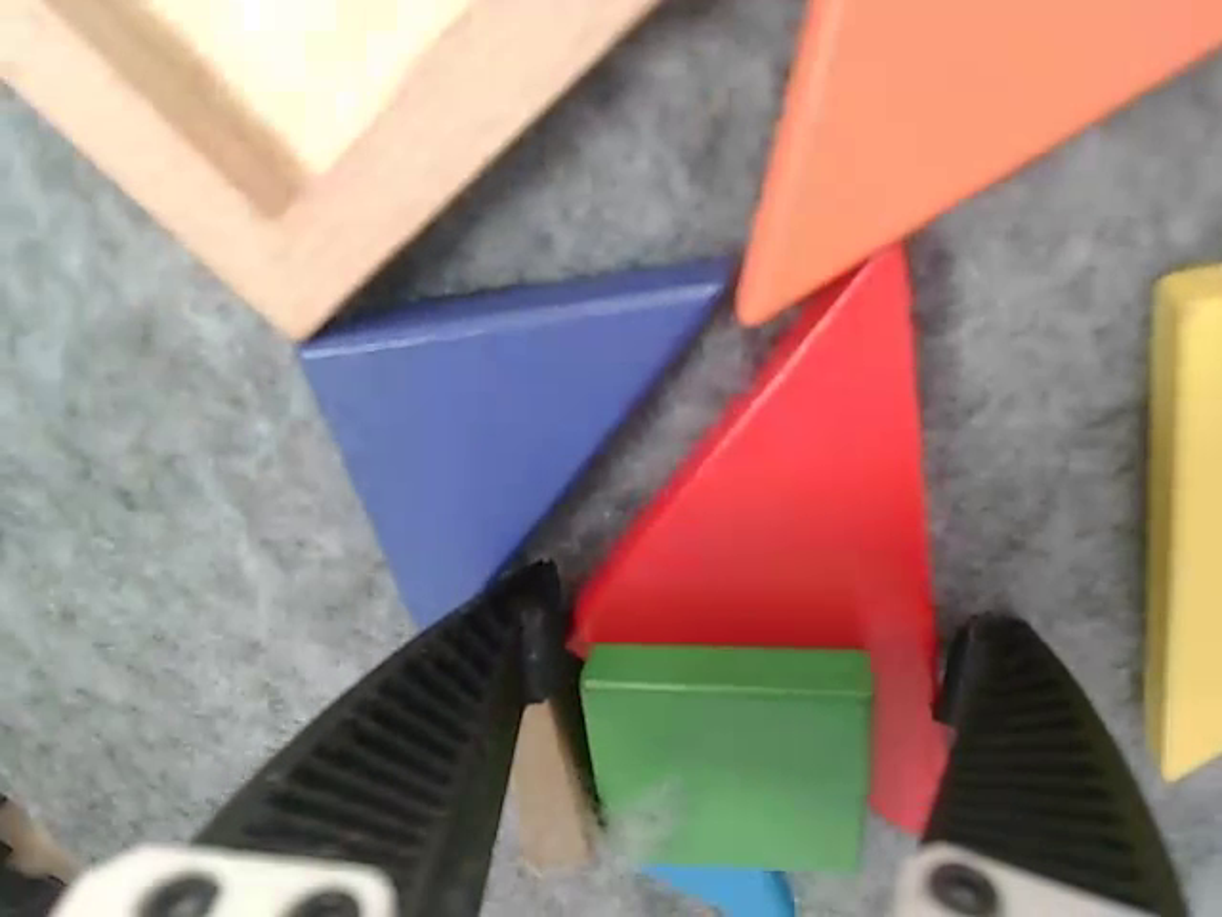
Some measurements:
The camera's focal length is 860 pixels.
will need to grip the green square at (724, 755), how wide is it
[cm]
~4 cm
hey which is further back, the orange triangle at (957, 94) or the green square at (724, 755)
The green square
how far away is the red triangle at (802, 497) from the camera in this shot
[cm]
~10 cm
